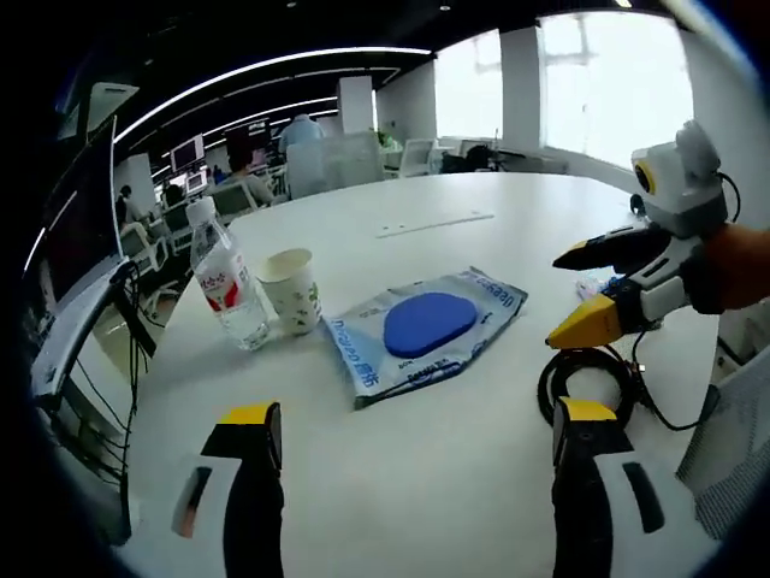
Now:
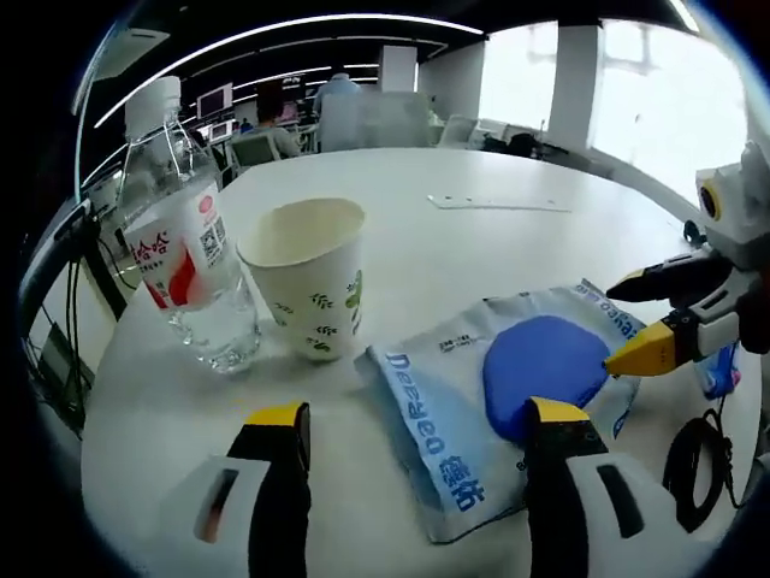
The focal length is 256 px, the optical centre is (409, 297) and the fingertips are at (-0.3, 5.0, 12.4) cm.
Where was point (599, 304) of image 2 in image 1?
[476, 280]
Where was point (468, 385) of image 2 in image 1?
[375, 332]
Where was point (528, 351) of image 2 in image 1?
[413, 312]
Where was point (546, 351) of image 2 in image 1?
[426, 311]
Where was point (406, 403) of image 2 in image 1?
[339, 338]
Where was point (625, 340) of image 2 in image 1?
[497, 300]
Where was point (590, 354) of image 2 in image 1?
[458, 310]
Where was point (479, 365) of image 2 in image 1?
[383, 322]
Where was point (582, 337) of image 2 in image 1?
[455, 301]
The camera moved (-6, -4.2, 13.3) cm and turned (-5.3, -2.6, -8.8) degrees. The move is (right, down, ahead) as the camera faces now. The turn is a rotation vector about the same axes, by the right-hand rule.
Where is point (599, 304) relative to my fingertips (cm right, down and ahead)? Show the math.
Match in image 1: (476, 280)
Lens distortion: too large to triangulate
Depth by eye ≈ 17.8 cm
Right of the camera ≈ 16.6 cm
Down from the camera ≈ 0.6 cm
From the fingertips = (right, down, depth) − fingertips = (16.6, 0.6, 17.8) − (-0.3, 5.0, 12.4) = (16.9, -4.4, 5.4) cm
Between the fingers? no
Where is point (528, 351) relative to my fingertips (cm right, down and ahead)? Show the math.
Match in image 1: (413, 312)
Lens distortion: too large to triangulate
Depth by eye ≈ 14.6 cm
Right of the camera ≈ 7.5 cm
Down from the camera ≈ 3.4 cm
From the fingertips = (right, down, depth) − fingertips = (7.5, 3.4, 14.6) − (-0.3, 5.0, 12.4) = (7.8, -1.6, 2.2) cm
Between the fingers? no
